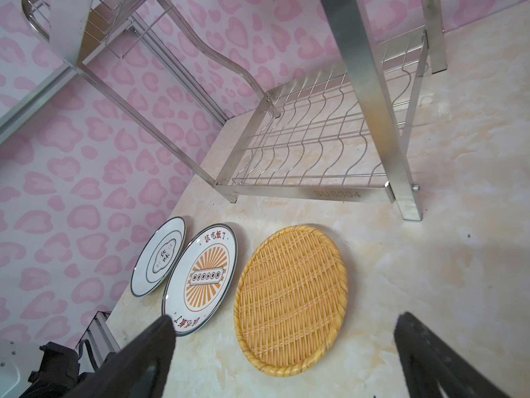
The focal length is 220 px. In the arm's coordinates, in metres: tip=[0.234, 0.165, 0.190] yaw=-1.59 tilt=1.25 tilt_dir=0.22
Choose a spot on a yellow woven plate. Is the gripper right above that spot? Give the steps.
Yellow woven plate: pixel (291, 296)
Spot straight below the gripper: (397, 373)
Gap right in the picture: about -0.111 m
Gap up in the picture: about 0.084 m
Picture right, in the arm's axes = (cos(yaw), sin(yaw)) = (cos(-1.59), sin(-1.59)) = (-0.019, -1.000)
Picture up, in the arm's axes = (-sin(yaw), cos(yaw)) = (1.000, -0.019)
Move = gap right * picture right + gap up * picture up = -0.111 * (-0.019, -1.000) + 0.084 * (1.000, -0.019) = (0.086, 0.109) m
Target = tip + move = (0.234, 0.165) + (0.086, 0.109) = (0.320, 0.274) m
Length of the move = sqrt(0.086^2 + 0.109^2) = 0.139 m
Lined up (within 0.02 m)? 0.139 >= 0.02, so no
